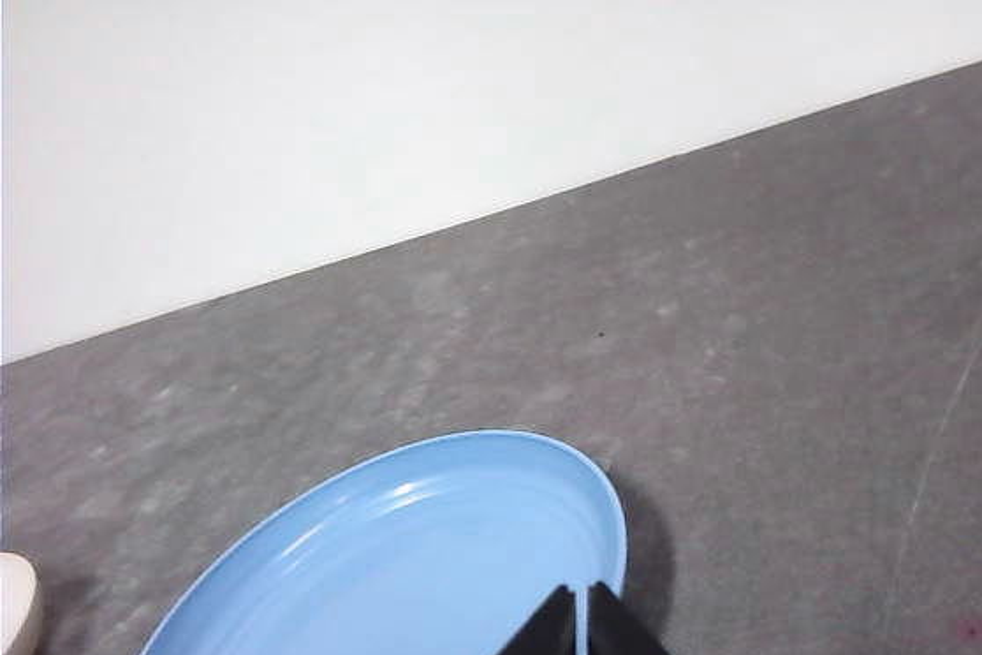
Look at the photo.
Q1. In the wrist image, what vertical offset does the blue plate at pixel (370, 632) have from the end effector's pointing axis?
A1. down: 4.6 inches

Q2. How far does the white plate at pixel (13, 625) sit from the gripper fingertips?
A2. 14.4 inches

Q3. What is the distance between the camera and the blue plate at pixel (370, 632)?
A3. 12.2 inches

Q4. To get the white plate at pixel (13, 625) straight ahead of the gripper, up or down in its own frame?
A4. down

